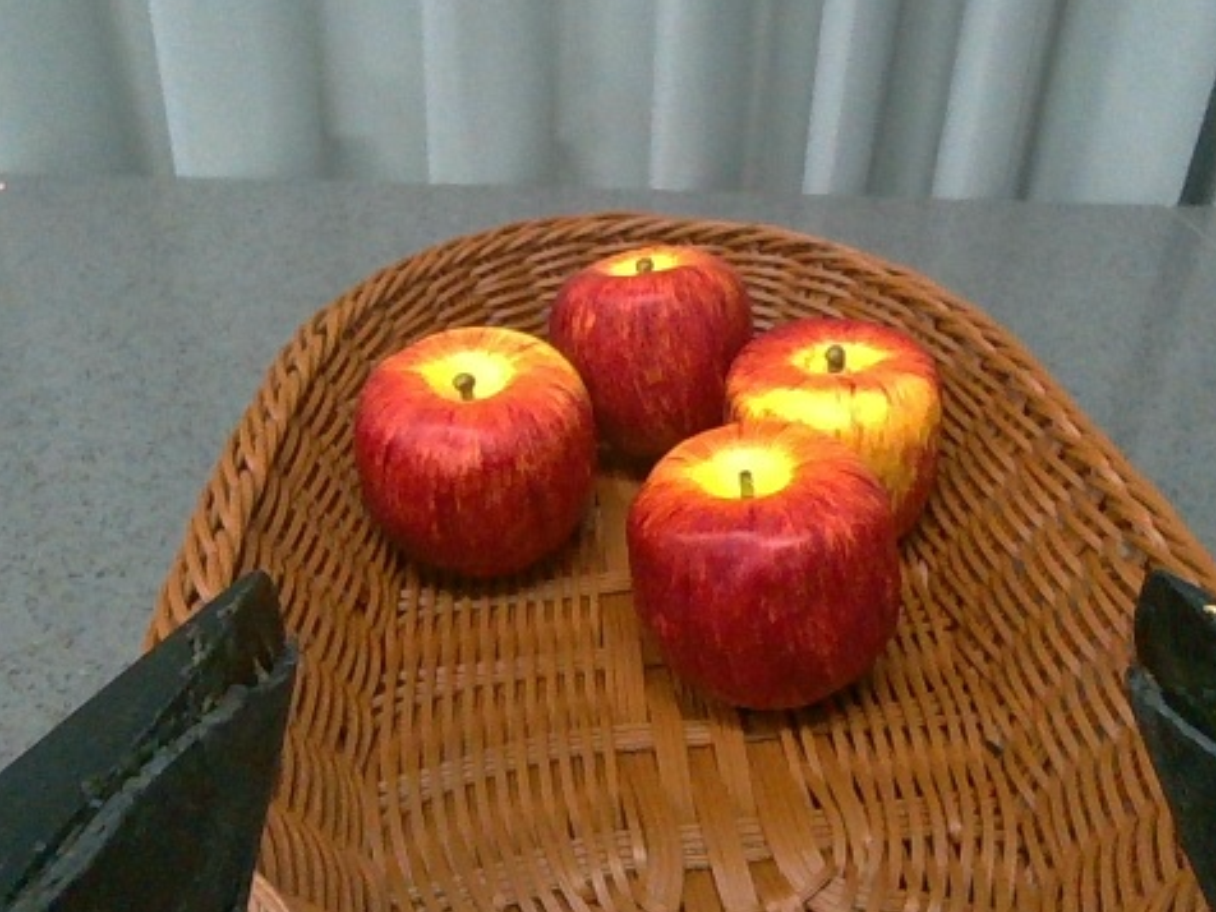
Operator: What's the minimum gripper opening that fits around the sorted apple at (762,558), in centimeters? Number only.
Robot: 6.6
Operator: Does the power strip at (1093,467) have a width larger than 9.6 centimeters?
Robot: can't see any power strip
